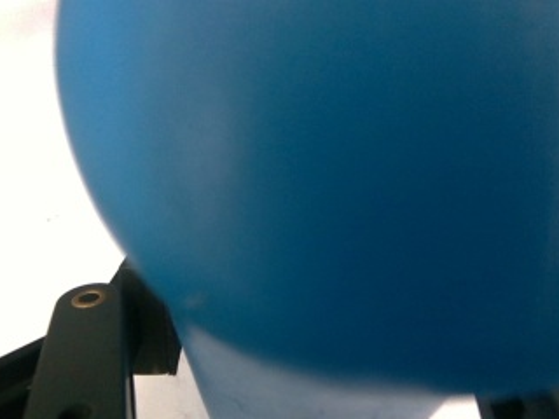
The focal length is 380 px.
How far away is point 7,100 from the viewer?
27.8 cm

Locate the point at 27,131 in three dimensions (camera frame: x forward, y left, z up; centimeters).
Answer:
(25.6, 18.0, 5.6)

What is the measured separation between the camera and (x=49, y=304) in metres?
0.179

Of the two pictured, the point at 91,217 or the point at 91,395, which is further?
the point at 91,217

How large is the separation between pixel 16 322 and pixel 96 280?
0.134 feet

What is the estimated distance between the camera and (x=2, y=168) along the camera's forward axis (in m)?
0.234

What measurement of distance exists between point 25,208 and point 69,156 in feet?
0.150

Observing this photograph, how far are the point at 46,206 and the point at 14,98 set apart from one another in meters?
0.125

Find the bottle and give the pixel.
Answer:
(369, 175)

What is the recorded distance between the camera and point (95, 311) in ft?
0.221

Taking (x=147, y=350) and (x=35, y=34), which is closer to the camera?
(x=147, y=350)

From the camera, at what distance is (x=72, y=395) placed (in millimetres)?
48

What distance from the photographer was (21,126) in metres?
0.259

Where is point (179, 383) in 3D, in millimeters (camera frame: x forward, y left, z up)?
(161, 43, -75)

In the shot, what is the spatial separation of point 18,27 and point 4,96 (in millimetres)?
120

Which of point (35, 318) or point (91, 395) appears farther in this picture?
point (35, 318)

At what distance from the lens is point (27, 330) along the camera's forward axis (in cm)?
17.1

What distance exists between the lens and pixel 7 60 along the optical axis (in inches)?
12.30
